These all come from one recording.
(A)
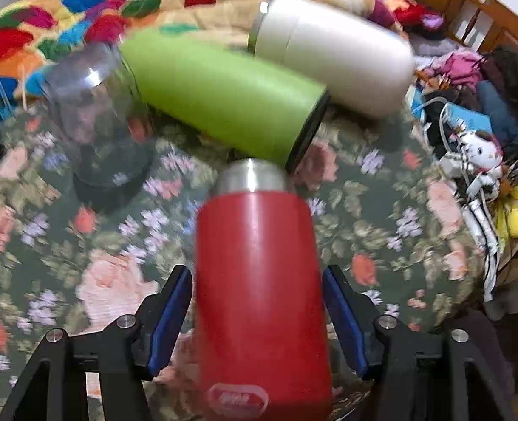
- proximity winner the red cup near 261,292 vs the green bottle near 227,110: The red cup.
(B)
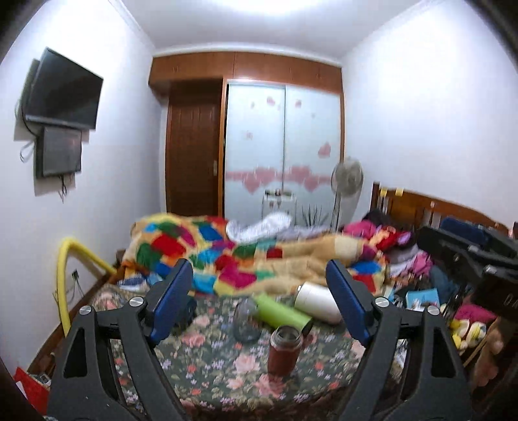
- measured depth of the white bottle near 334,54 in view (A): 17.4 centimeters.
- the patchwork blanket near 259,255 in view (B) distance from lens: 101.2 centimeters.
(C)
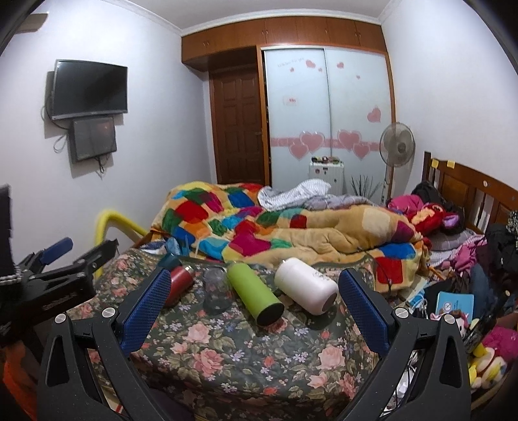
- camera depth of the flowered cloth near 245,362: 30.3 centimeters.
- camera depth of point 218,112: 277.9 centimeters.
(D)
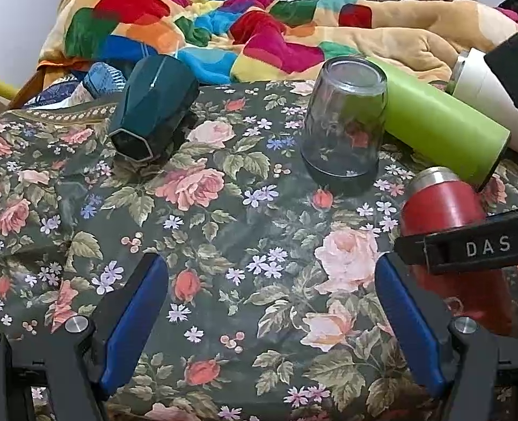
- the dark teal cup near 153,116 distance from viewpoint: 26.6 centimeters.
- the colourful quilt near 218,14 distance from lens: 73.2 centimeters.
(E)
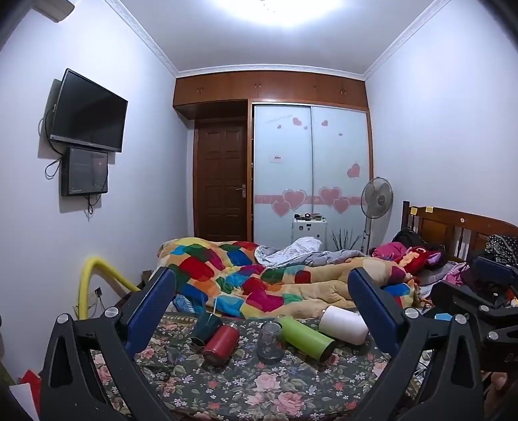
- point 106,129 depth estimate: 109.3 centimeters.
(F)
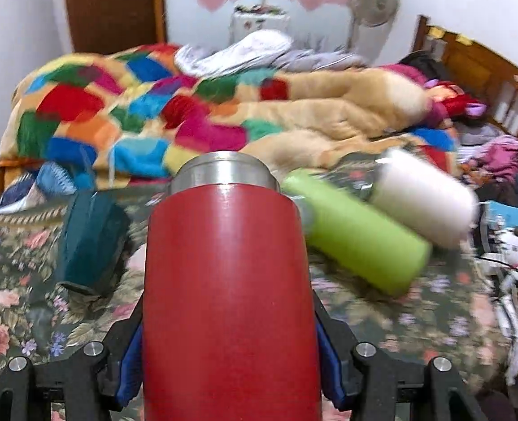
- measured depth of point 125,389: 6.3 centimeters.
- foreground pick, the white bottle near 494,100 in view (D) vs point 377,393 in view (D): Point 377,393 in view (D).
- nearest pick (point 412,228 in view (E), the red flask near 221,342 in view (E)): The red flask near 221,342 in view (E).
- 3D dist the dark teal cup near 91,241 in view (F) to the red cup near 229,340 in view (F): 20.3 centimeters.
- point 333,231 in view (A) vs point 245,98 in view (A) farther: Point 333,231 in view (A).
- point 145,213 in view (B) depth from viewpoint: 233.2 centimeters.
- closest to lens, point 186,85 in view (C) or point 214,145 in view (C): Point 186,85 in view (C).
